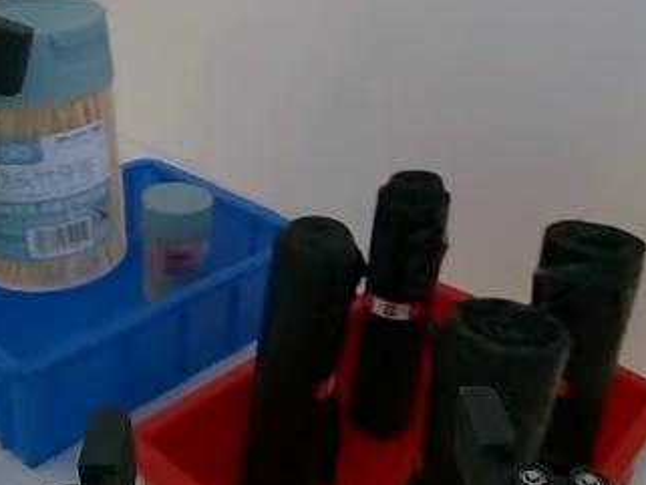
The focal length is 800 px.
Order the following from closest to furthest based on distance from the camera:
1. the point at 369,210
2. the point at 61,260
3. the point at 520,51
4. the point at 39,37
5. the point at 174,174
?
the point at 39,37
the point at 61,260
the point at 520,51
the point at 174,174
the point at 369,210

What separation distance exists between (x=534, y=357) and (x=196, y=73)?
0.534m

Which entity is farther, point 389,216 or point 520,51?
point 520,51

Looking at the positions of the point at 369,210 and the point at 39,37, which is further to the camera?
the point at 369,210

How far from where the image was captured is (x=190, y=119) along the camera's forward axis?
2.534ft

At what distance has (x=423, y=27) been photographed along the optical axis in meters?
0.574

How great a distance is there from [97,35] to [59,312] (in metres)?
0.374

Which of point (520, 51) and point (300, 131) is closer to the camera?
point (520, 51)

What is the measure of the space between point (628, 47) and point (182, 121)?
0.441 m

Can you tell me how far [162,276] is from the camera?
55.5 cm

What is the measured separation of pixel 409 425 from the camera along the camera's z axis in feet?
1.611

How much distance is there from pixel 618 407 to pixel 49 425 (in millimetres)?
308

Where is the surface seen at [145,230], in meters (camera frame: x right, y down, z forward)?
(-0.123, -0.009, 0.547)

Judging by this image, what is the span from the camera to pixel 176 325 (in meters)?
0.475

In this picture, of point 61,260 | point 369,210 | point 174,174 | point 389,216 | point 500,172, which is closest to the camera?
point 61,260

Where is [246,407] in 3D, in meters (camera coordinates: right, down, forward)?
(-0.040, 0.085, 0.418)

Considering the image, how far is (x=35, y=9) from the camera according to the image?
0.220 m

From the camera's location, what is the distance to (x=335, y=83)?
2.111 feet

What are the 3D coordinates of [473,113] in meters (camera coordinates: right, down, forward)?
(0.108, -0.094, 0.574)

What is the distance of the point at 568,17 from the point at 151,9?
41.8 cm

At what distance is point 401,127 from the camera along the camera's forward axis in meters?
0.618

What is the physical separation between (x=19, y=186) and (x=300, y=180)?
0.495m

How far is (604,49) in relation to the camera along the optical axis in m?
0.499
